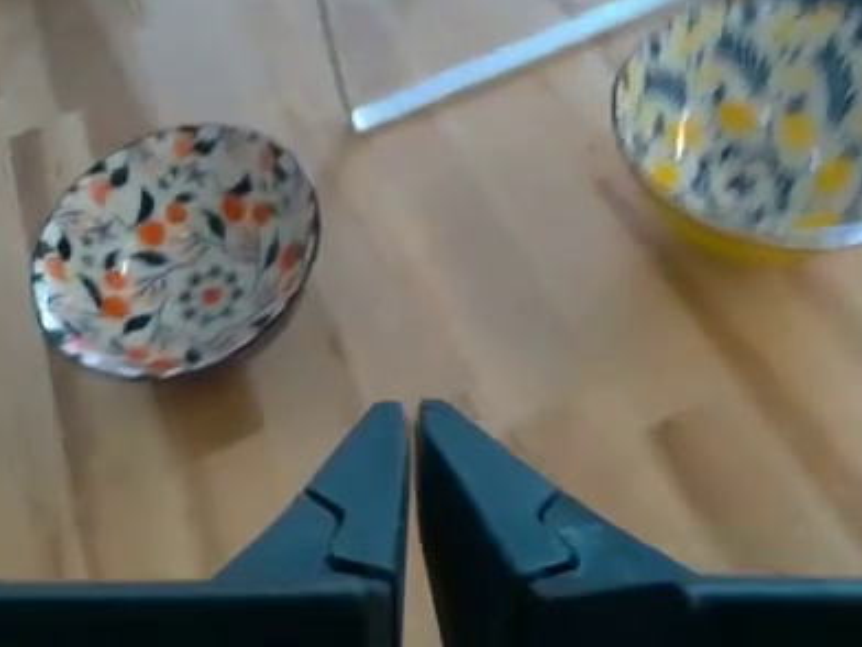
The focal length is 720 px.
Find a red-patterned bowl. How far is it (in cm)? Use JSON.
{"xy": [177, 249], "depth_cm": 33.4}
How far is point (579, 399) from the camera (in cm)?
28.4
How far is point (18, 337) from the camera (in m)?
0.343
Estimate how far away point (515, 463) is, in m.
0.083
